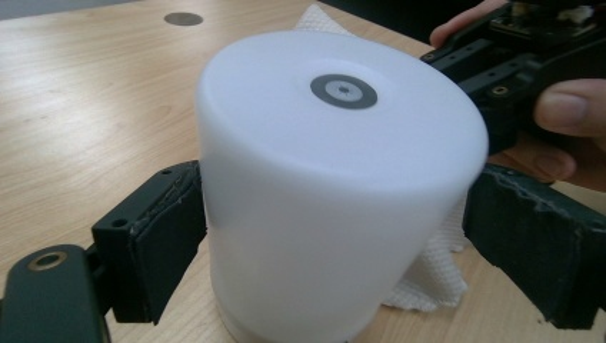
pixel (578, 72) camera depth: 127 mm.
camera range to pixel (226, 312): 128 mm.
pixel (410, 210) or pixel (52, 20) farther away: Pixel (52, 20).
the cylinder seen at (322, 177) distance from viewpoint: 59 mm.
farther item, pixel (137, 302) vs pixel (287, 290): Pixel (287, 290).
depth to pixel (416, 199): 61 mm.
